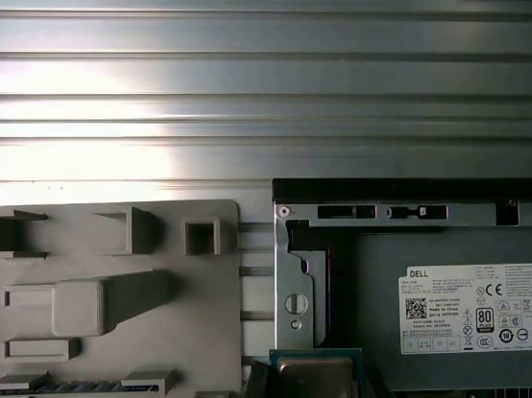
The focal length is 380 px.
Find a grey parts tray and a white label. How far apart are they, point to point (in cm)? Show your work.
Grey parts tray: at (95, 321), depth: about 19.6 cm
White label: at (458, 309), depth: about 18.5 cm
Gap in the image plane: about 18.3 cm
Depth gap = 19.6 - 18.5 = 1.1 cm
Distance = sqrt(gap in the image plane^2 + depth gap^2) = sqrt(18.3^2 + 1.1^2) = 18.3 cm
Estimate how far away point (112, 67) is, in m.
0.348
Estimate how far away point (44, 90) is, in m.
0.347
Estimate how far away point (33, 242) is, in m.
0.335
